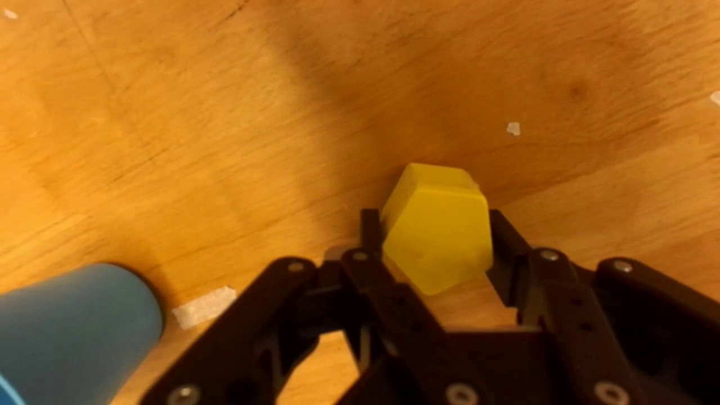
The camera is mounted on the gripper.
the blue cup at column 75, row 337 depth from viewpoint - 0.16 meters
